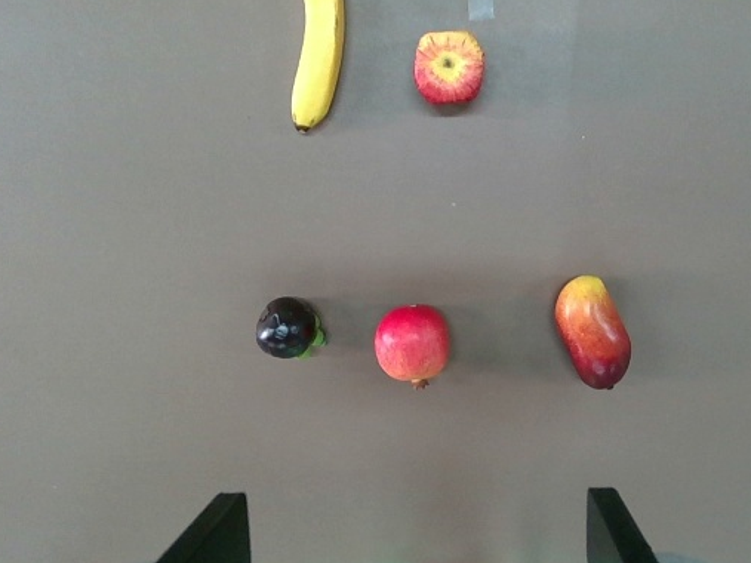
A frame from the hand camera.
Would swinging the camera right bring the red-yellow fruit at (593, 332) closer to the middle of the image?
yes

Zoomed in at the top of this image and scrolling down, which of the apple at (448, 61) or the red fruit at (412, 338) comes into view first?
the apple

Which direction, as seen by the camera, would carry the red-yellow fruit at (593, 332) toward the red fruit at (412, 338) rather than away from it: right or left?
left

